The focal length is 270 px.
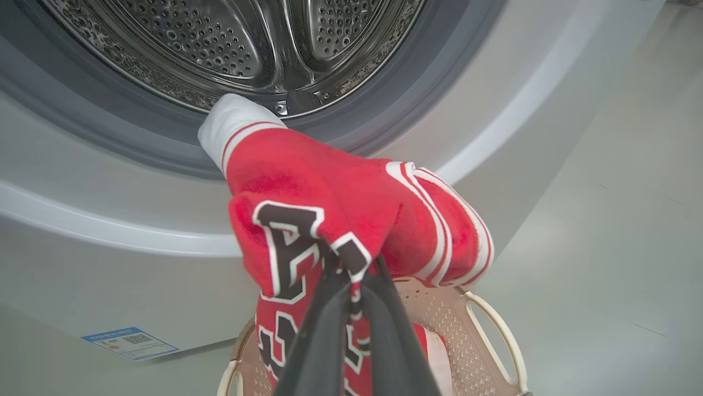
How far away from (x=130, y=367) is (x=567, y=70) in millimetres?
601

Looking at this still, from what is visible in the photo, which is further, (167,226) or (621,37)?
(167,226)

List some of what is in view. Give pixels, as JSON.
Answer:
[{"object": "shiny perforated drum", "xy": [246, 43]}]

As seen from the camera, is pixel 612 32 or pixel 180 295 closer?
pixel 612 32

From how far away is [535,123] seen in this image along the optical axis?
0.196 m

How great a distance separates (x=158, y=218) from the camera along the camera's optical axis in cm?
21.6

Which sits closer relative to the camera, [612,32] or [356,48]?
[612,32]

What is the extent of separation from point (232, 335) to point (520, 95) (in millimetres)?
426

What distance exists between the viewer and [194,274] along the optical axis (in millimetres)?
253

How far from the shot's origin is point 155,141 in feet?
0.602

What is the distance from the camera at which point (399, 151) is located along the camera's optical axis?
0.208 metres

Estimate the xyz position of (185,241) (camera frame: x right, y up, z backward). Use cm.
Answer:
(-14.4, -2.8, -23.0)

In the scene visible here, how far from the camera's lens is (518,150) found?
0.211 m

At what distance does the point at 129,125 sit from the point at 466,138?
239 mm

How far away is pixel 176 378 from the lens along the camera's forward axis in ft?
1.241

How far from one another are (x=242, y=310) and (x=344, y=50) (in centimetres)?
43.0

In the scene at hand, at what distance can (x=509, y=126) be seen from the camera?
0.201 meters

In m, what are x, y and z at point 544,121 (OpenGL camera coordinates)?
(0.142, 0.065, -0.194)
